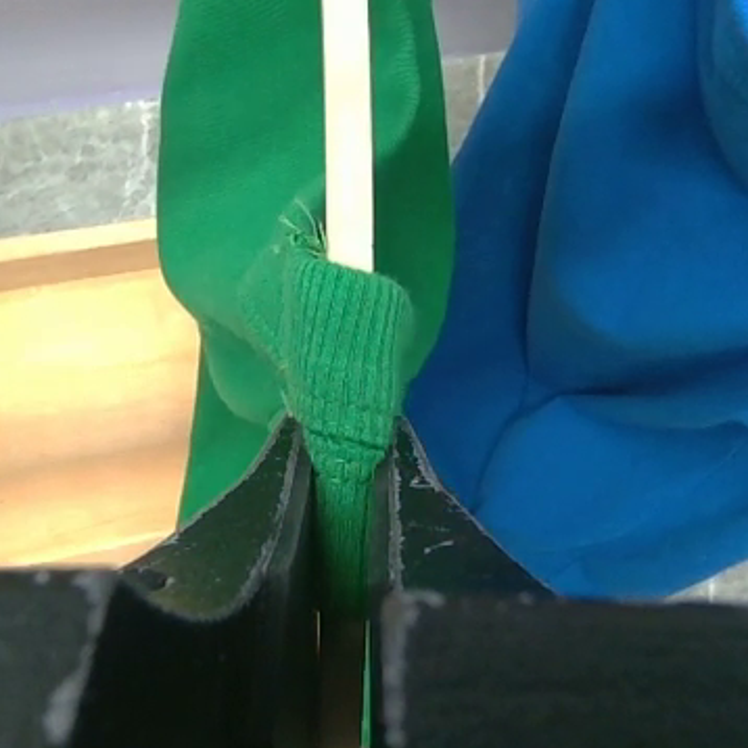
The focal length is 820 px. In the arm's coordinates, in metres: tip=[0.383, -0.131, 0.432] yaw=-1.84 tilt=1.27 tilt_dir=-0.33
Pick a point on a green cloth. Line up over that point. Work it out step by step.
Green cloth: at (316, 339)
Going straight down, the gripper lands at: (357, 430)
Offset right in the image ≈ -0.011 m
Offset up in the image ≈ 0.004 m
Image right, in the arm's axes = (cos(yaw), sin(yaw)) = (cos(-1.84), sin(-1.84)) = (-0.266, -0.964)
Image up, in the arm's axes = (-sin(yaw), cos(yaw)) = (0.964, -0.266)
Move = offset right * image right + offset up * image up = -0.011 * (-0.266, -0.964) + 0.004 * (0.964, -0.266) = (0.007, 0.010) m
New position = tip + move = (0.383, -0.131) + (0.007, 0.010) = (0.390, -0.121) m
Length of the move = sqrt(0.007^2 + 0.010^2) = 0.012 m
Already lined up (within 0.02 m)? 0.012 < 0.02, so yes
